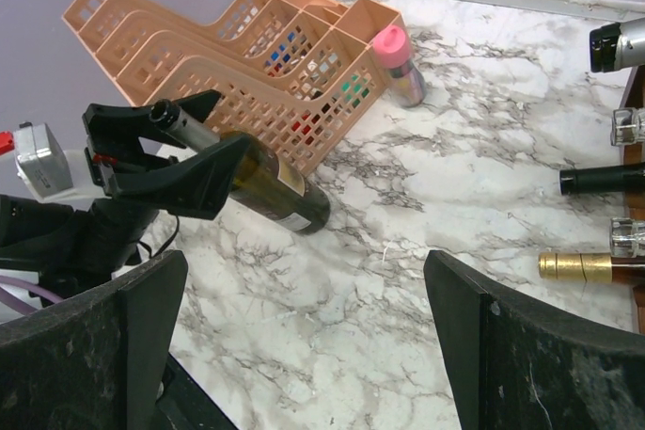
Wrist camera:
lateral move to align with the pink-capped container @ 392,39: Right by 9.3 cm.
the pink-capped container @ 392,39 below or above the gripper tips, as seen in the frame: Above.
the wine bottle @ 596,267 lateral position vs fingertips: Right by 27.0 cm.
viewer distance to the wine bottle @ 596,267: 38.7 cm.
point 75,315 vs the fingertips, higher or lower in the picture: Lower.
